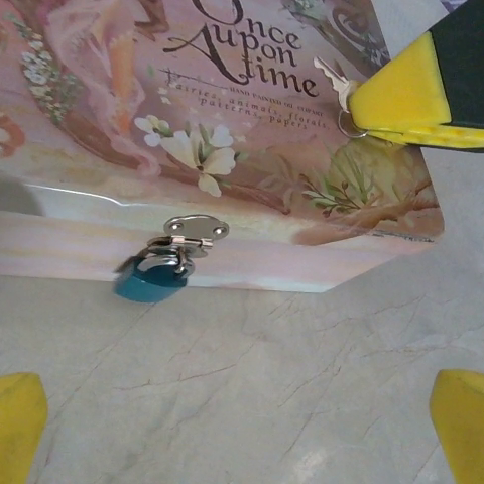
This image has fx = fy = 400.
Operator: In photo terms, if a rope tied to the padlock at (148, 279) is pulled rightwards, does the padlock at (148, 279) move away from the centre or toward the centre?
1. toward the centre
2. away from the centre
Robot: 1
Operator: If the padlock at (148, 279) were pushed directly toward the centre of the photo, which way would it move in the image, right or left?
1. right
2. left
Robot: 1
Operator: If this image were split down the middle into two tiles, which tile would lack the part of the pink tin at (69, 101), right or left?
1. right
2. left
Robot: 1
